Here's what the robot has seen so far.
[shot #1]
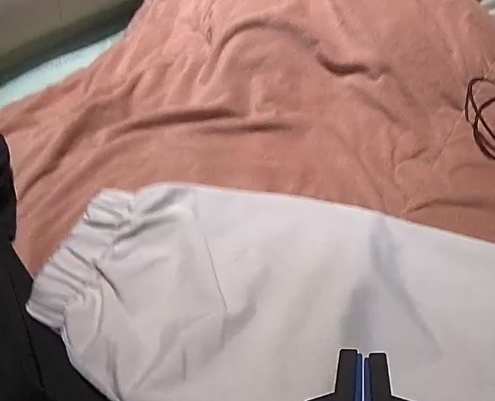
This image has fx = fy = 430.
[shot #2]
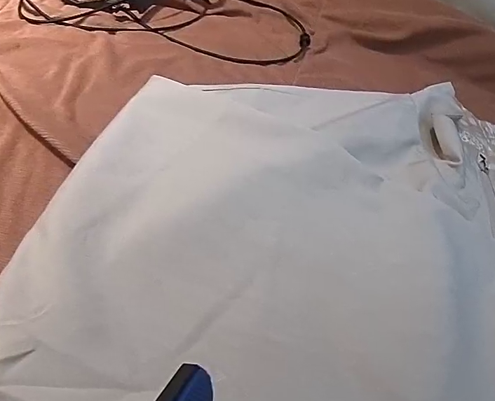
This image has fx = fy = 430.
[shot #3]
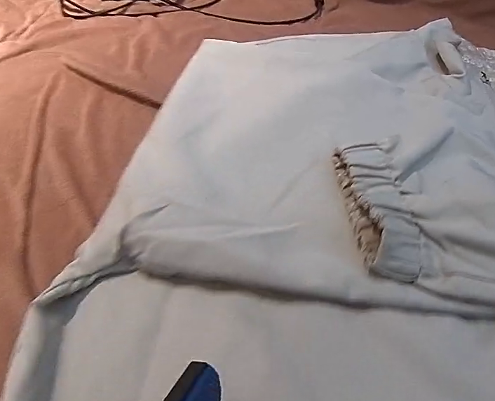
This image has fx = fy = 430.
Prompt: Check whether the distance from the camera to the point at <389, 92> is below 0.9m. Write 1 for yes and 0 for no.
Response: 1

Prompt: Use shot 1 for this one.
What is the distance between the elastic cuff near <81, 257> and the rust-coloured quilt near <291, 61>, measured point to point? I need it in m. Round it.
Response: approx 0.29m

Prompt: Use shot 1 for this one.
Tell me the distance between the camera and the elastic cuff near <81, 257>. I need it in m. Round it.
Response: I'd estimate 0.26m.

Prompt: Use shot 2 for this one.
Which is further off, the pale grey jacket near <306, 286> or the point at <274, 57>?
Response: The point at <274, 57> is the farther one.

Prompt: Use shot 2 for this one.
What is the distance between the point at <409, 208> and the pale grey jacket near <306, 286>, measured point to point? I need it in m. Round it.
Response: Best guess: 0.12m.

